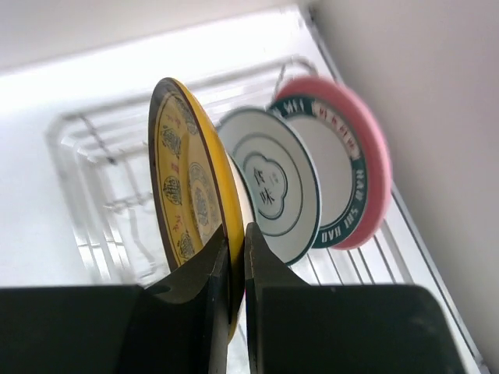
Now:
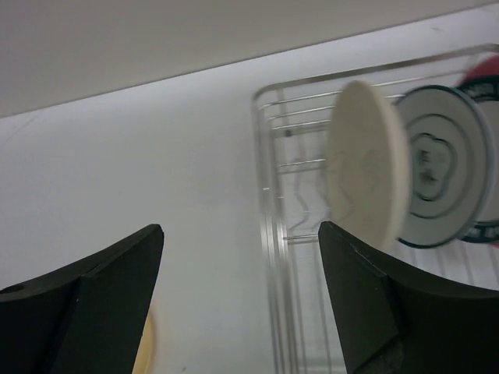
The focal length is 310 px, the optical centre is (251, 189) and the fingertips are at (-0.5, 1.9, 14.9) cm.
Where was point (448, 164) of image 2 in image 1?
[283, 184]
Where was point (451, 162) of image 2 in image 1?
[285, 182]
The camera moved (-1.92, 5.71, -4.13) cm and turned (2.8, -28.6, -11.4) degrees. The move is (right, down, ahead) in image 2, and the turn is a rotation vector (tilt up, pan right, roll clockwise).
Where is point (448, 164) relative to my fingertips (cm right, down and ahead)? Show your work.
In image 1: (283, 184)
Lens distortion: small
Corrected for the turn = (283, 184) rotated by (-2.8, 28.6, 11.4) degrees = (462, 226)
Shift in y = 226 − 164 = 62 px
Pixels from centre = 226 − 189 = 37 px
Depth = (focal length × move down − pixels from centre × move ahead) / shift = (310 × 5.71 − 37 × (-4.13)) / 62 = (1770.1 − (-152.81)) / 62 = 1922.91 / 62 = 31.0 cm
Right of the camera ≈ 20.1 cm
Down from the camera ≈ -2.6 cm
From the fingertips = (right, down, depth) − fingertips = (20.1, -2.6, 31.0) − (-0.5, 1.9, 14.9) = (20.6, -4.5, 16.1) cm
Would closing now pinch that exact spot? no
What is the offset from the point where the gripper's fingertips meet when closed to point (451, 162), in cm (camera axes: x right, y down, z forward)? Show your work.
In image 1: (285, 182)
Lens distortion: small
Corrected for the turn = (285, 182) rotated by (-2.8, 28.6, 11.4) degrees = (465, 224)
Shift in y = 224 − 162 = 62 px
Pixels from centre = 224 − 189 = 35 px
Depth = (focal length × move down − pixels from centre × move ahead) / shift = (310 × 5.71 − 35 × (-4.13)) / 62 = (1770.1 − (-144.55)) / 62 = 1914.65 / 62 = 30.9 cm
Right of the camera ≈ 20.3 cm
Down from the camera ≈ -2.7 cm
From the fingertips = (right, down, depth) − fingertips = (20.3, -2.7, 30.9) − (-0.5, 1.9, 14.9) = (20.8, -4.6, 16.0) cm
Would closing now pinch that exact spot? no
